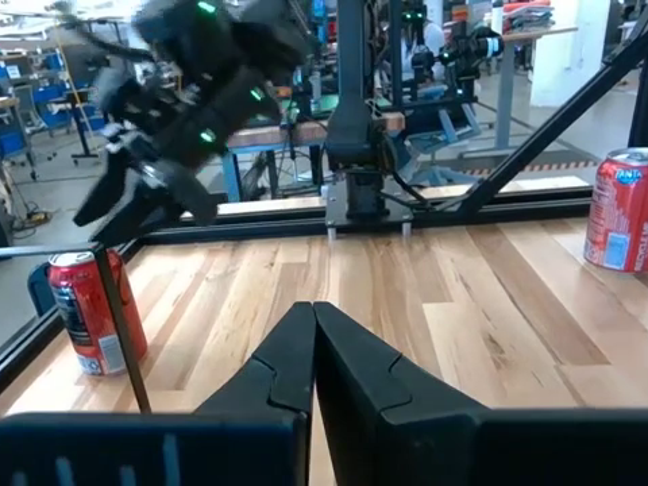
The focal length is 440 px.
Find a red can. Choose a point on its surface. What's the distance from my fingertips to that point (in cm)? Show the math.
Where the fingertips would meet: pixel (314, 323), depth ≈ 11.0 cm
Red can: pixel (639, 170), depth ≈ 41.8 cm
Forward = object depth - fingertip depth = 41.8 - 11.0 = 30.8 cm
Right of the fingertips ≈ 34.3 cm
Down from the fingertips ≈ -9.3 cm
Straight-line distance = √(forward² + right² + down²) = √(30.8² + 34.3² + (-9.3)²) = 47.0 cm
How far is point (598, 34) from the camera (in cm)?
346.7
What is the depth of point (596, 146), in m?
3.40
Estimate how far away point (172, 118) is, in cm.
35.8
